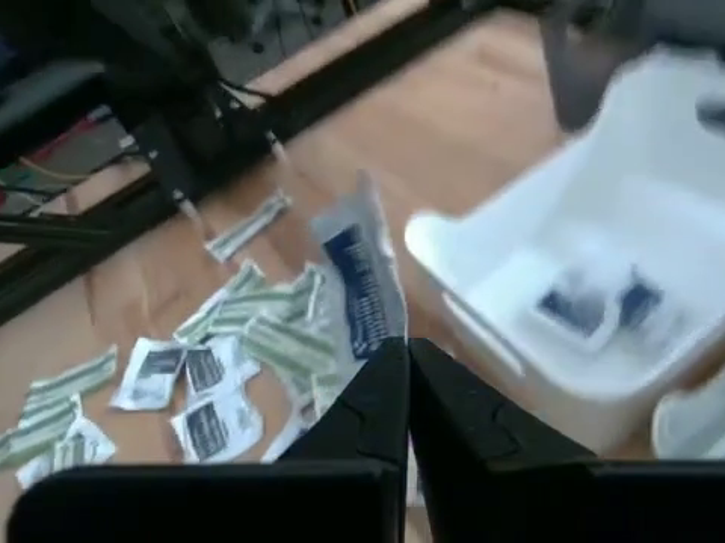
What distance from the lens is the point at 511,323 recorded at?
28.9 cm

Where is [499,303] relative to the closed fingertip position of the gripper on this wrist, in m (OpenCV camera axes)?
(0.073, 0.001, 0.190)

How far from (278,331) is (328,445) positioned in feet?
0.943

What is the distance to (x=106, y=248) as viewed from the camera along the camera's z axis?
47.5cm

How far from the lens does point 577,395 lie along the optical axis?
179 millimetres

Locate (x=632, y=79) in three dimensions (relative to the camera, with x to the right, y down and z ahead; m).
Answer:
(0.160, -0.114, 0.287)

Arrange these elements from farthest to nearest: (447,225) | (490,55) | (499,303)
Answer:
1. (490,55)
2. (499,303)
3. (447,225)

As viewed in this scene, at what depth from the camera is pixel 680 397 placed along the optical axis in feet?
0.573

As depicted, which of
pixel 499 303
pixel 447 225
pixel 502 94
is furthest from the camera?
pixel 502 94

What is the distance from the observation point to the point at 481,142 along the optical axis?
419 mm

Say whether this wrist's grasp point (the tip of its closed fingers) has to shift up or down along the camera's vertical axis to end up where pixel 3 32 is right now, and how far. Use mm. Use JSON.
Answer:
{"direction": "up", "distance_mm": 102}

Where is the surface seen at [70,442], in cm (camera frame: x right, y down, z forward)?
(-20.3, 11.9, 33.7)

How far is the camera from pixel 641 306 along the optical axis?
0.863ft

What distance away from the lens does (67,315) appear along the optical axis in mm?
438

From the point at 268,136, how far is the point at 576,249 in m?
0.321

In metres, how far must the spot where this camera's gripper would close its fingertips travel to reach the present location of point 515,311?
0.200

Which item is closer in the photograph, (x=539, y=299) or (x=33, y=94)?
(x=539, y=299)

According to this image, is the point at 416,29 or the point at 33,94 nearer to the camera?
the point at 416,29

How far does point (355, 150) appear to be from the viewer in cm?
46.7

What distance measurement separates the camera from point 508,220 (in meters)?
0.299

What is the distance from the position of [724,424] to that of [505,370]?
99 mm

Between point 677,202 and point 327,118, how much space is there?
13.43 inches

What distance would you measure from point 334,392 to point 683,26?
1.343 feet

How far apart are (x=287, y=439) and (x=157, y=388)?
0.116 m

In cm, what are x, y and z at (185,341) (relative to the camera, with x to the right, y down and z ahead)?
(-13.3, 5.3, 36.6)

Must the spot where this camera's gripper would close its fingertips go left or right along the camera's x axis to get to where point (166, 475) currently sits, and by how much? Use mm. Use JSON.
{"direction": "left", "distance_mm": 25}
